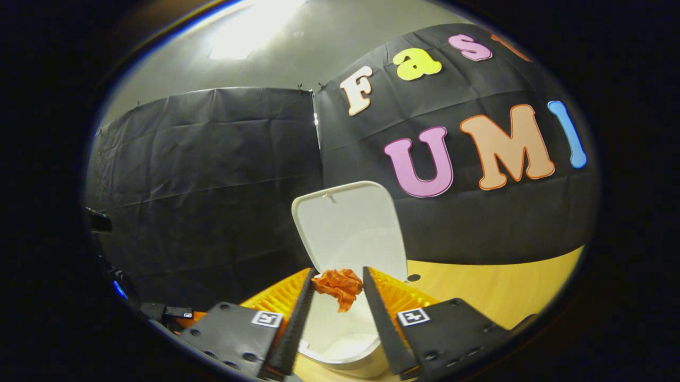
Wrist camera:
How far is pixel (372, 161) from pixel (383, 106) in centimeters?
The direct distance between pixel (372, 161) and pixel (383, 106) works out to 36.6 cm.
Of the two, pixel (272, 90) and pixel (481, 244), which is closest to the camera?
Of pixel (272, 90) and pixel (481, 244), the one in front from the camera's view is pixel (481, 244).
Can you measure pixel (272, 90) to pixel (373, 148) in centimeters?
The Euclidean distance from pixel (272, 90) to pixel (373, 148) measures 93.9 cm.
